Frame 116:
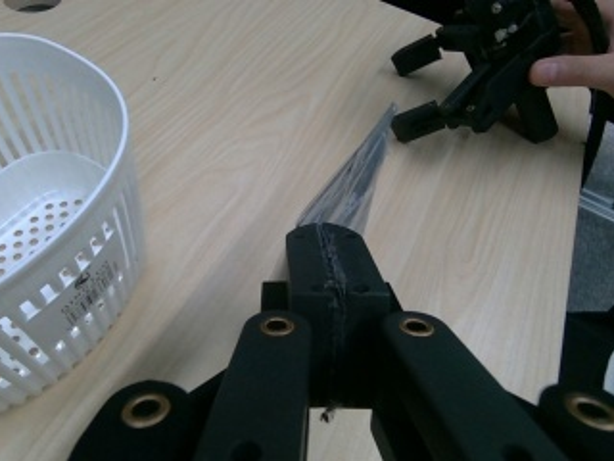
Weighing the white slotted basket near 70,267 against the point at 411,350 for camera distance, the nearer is the point at 411,350.
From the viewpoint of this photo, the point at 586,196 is 131.4 centimeters away.
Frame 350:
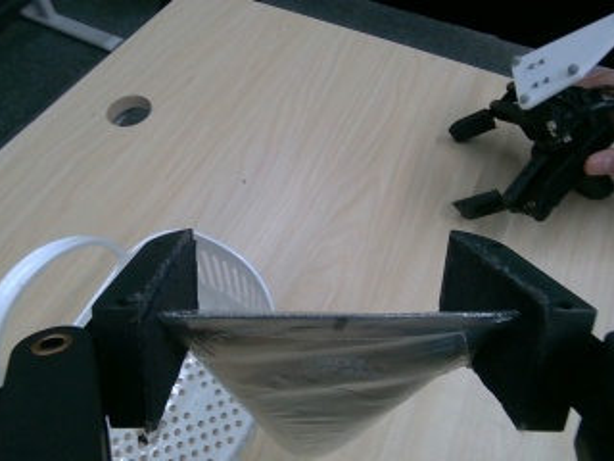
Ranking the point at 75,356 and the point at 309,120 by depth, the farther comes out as the point at 309,120.
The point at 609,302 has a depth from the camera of 36.0 centimeters.
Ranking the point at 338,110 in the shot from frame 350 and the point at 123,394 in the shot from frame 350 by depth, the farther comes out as the point at 338,110 in the shot from frame 350.
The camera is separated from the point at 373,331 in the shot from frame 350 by 6.6 centimeters.
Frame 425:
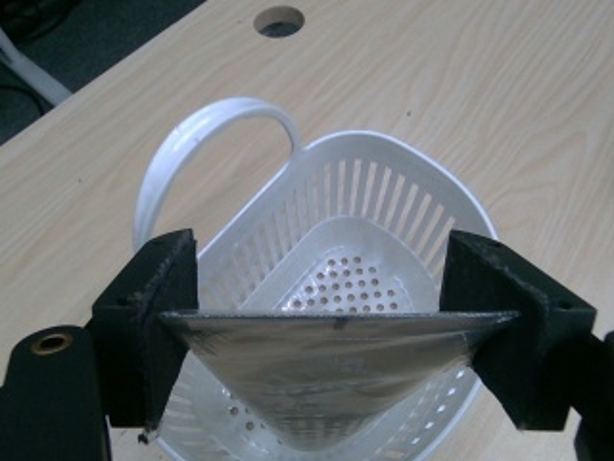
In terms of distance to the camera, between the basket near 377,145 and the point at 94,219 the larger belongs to the point at 94,219.
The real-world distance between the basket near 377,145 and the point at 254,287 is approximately 10.2 centimeters.
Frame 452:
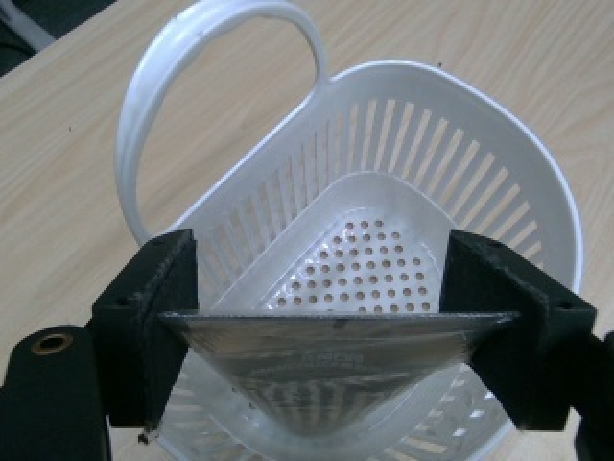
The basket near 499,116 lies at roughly 15.6 centimeters from the camera.
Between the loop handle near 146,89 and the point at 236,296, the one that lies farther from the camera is the point at 236,296.
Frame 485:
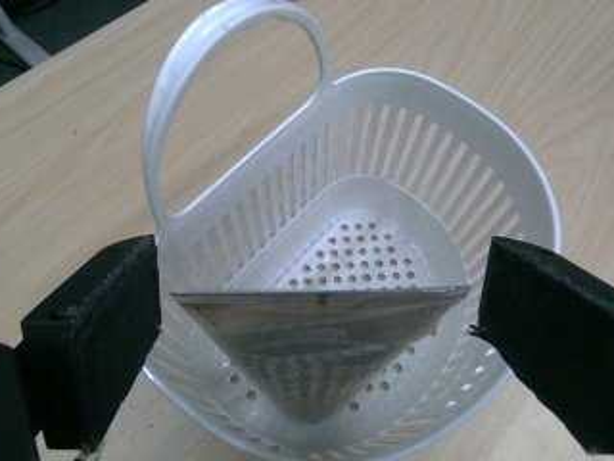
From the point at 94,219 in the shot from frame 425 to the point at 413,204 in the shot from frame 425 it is 22.8 centimeters.
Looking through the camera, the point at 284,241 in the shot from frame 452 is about 21.8 centimeters away.
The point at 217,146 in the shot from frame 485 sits 29.2 centimeters from the camera.
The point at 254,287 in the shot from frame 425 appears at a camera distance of 23.5 centimeters.
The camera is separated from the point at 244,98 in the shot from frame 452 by 29.4 centimeters.
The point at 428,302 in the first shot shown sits 26.5 centimeters from the camera.
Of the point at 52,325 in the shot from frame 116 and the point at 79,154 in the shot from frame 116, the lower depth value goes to the point at 52,325 in the shot from frame 116.
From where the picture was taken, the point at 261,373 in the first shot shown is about 6.1 centimeters away.
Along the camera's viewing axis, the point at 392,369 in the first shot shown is 7.0 centimeters out.
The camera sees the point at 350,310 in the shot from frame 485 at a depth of 9.2 centimeters.
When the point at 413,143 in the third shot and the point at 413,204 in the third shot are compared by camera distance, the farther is the point at 413,143 in the third shot.
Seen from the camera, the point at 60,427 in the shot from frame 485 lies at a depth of 6.5 centimeters.
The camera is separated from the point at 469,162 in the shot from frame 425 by 31.7 centimeters.
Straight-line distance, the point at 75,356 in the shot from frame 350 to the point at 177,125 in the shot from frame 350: 41.6 centimeters.
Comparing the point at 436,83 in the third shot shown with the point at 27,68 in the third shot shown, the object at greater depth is the point at 27,68 in the third shot shown.
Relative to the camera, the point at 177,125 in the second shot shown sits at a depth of 44.2 centimeters.
